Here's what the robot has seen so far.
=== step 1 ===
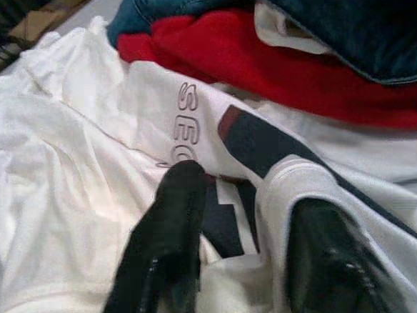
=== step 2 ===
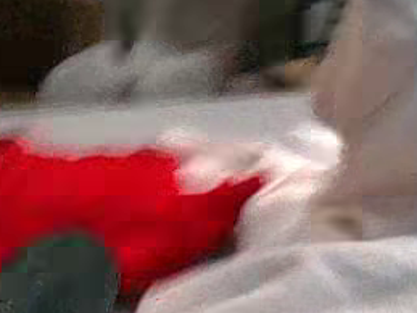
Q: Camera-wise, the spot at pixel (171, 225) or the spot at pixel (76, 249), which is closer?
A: the spot at pixel (76, 249)
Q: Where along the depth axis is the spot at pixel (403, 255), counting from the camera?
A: 246mm
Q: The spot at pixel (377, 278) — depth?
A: 248mm
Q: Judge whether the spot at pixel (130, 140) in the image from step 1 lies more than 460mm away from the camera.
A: nope
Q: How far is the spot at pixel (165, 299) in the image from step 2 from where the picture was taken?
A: 303mm
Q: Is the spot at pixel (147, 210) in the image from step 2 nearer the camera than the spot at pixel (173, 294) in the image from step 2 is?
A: nope
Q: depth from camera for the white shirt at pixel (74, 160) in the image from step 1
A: 215mm
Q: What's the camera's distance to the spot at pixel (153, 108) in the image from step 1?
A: 196mm
